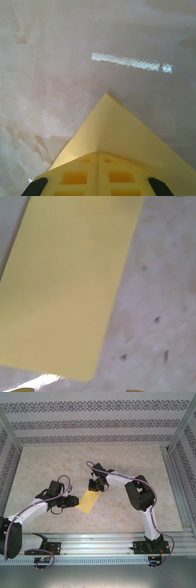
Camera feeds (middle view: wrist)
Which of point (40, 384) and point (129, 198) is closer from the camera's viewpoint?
point (40, 384)

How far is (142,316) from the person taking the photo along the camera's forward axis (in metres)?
0.235

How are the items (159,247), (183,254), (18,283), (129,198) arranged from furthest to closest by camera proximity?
(183,254)
(159,247)
(129,198)
(18,283)

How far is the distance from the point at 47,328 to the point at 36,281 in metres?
0.034

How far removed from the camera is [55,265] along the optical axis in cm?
17.4

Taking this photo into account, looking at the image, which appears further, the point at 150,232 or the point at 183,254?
the point at 183,254

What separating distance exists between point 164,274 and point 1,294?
0.166m

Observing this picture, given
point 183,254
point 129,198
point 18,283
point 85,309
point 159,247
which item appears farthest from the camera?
point 183,254

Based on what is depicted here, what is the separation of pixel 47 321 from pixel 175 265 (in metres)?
0.158

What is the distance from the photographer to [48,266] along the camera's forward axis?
171mm

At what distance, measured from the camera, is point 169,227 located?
0.850 ft

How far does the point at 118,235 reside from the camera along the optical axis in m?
0.213

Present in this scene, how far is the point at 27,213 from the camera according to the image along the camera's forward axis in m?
0.160

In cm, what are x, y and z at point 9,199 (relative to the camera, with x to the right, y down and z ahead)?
(-5.5, -5.8, 15.2)

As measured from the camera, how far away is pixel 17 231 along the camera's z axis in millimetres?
156

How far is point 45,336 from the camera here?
0.559ft

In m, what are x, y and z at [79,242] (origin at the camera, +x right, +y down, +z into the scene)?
(-0.014, -0.038, 0.187)

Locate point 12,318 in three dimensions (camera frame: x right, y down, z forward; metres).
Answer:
(-0.055, 0.016, 0.154)

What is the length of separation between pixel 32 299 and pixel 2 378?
55 mm

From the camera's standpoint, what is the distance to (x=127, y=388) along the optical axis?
0.227 metres

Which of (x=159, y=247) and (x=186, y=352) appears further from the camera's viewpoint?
(x=186, y=352)

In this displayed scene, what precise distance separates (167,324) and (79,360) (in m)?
0.115

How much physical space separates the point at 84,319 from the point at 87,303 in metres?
0.013
